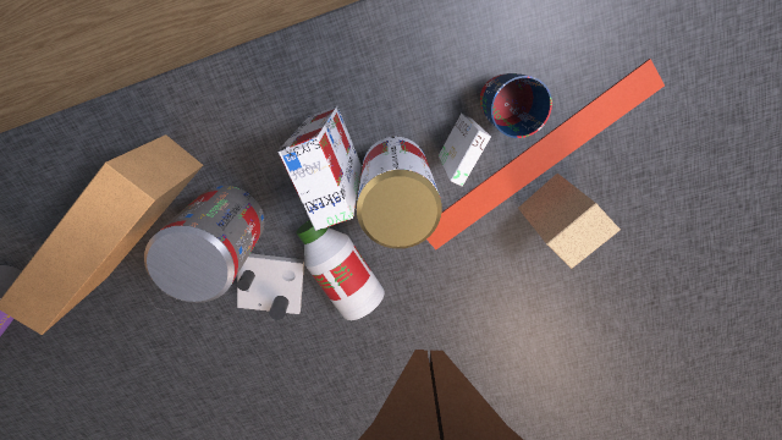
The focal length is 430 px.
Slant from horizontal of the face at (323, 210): 0°
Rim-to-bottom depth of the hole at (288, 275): 0.5 centimeters
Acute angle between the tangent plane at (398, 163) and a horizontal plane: 90°
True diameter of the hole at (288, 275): 1.5 centimeters
